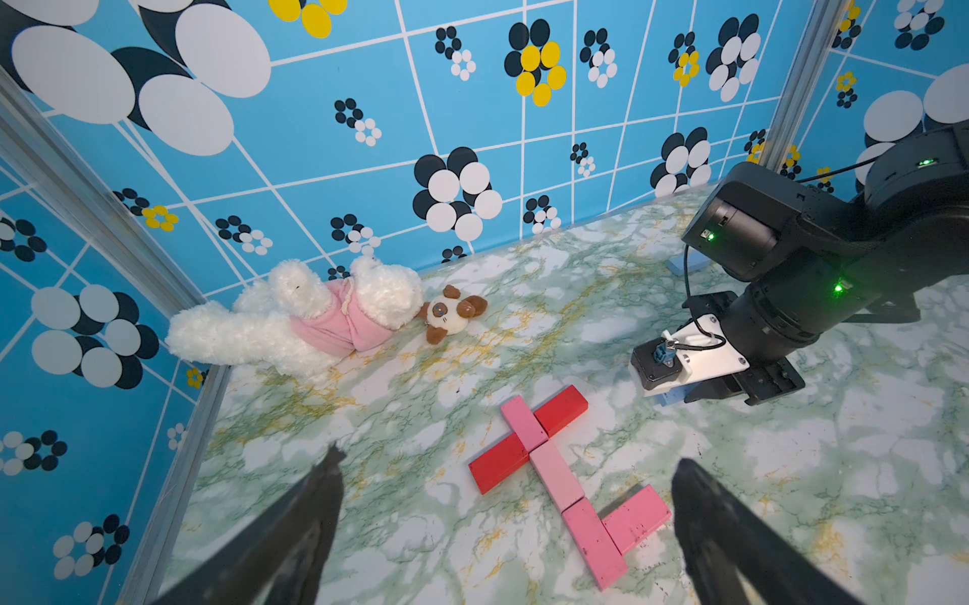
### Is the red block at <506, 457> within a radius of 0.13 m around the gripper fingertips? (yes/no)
No.

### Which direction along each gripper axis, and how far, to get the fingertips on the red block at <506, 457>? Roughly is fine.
Right: 0.01 m, then down: 0.24 m, then forward: 0.19 m.

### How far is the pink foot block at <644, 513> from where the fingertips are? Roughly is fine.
0.31 m.

